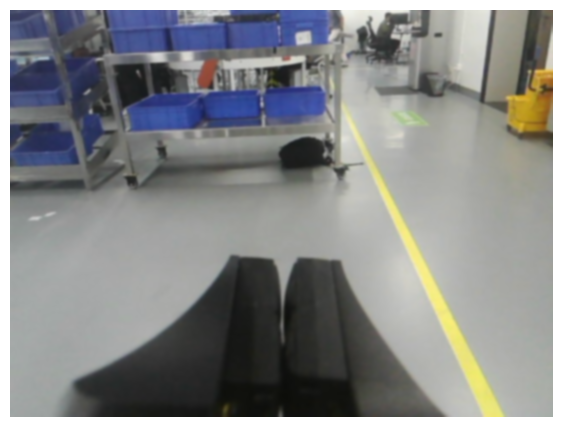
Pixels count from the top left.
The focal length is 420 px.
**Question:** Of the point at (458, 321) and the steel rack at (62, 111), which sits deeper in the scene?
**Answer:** the steel rack at (62, 111)

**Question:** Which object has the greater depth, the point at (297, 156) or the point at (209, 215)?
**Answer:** the point at (297, 156)

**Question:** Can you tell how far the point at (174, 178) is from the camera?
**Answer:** 2.93 m

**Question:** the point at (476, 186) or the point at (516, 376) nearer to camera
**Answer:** the point at (516, 376)

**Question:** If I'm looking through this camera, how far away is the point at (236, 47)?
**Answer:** 2.61 m

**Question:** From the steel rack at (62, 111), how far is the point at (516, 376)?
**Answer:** 2.63 m

